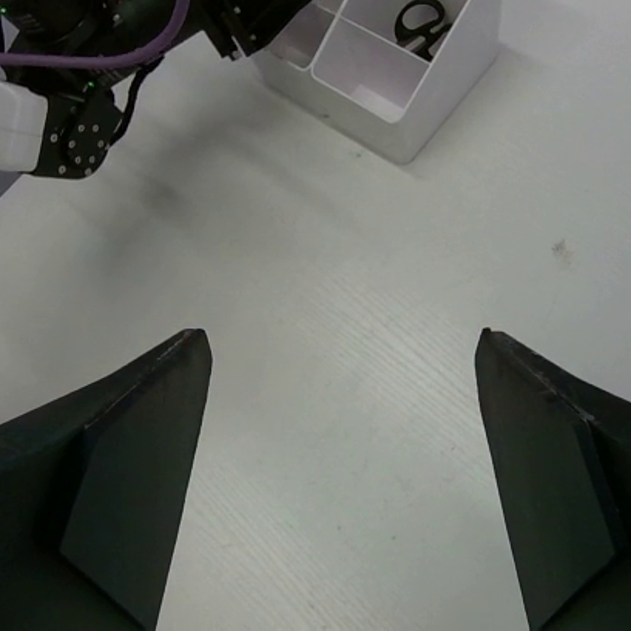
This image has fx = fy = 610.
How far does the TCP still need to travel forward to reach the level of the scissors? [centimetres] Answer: About 38.0 cm.
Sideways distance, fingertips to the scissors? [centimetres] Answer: 6.5 cm right.
